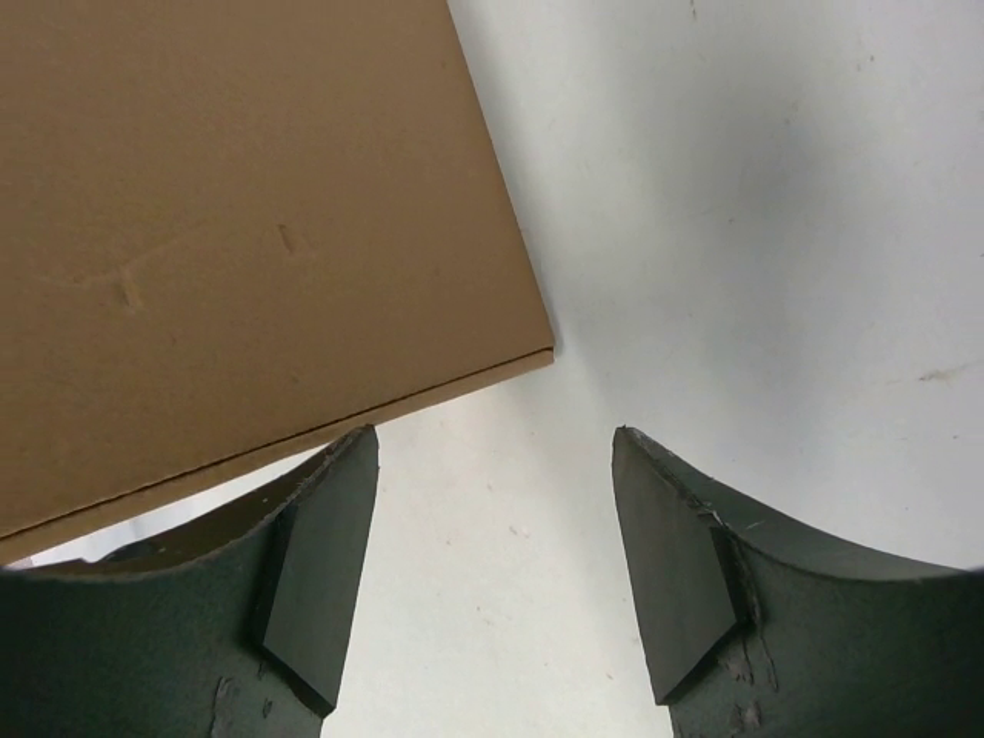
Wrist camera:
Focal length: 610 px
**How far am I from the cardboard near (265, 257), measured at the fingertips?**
7.1 cm

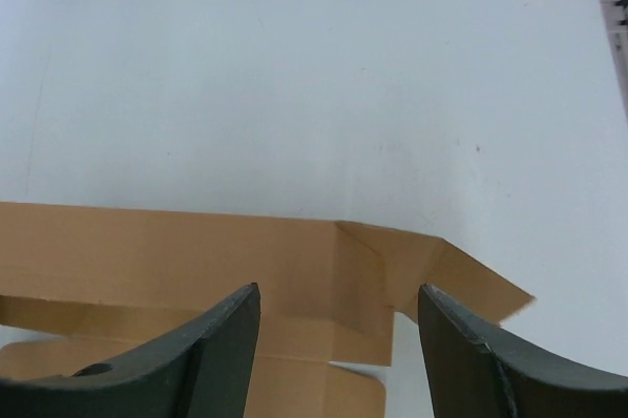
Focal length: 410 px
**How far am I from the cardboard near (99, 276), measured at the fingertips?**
17.0 cm

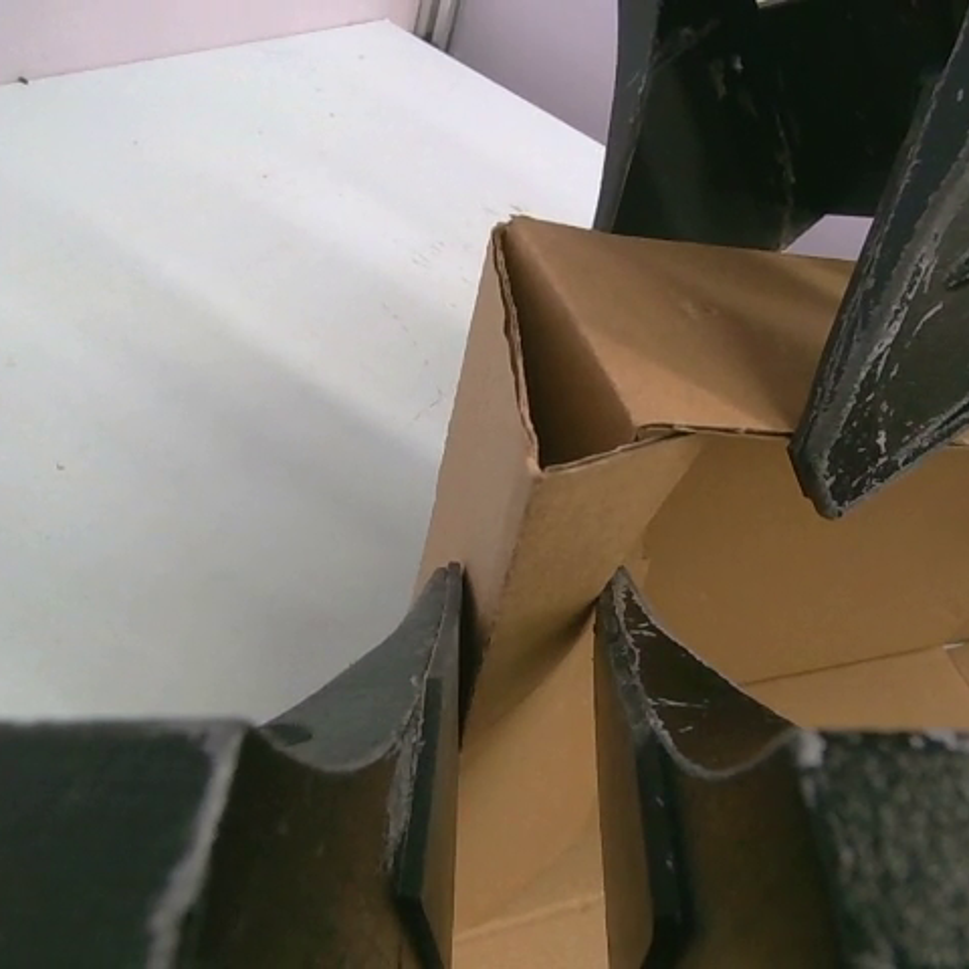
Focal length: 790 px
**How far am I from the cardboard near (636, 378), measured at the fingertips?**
4.9 cm

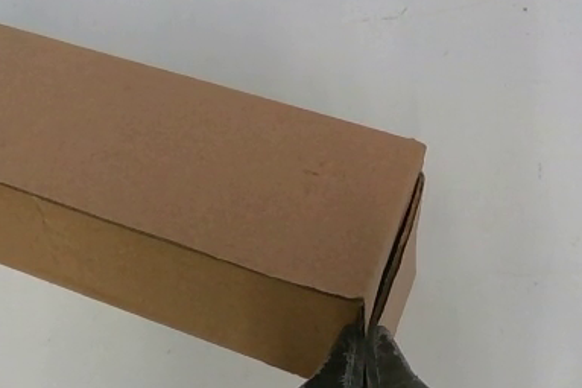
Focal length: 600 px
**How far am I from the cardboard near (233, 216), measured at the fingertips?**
4.6 cm

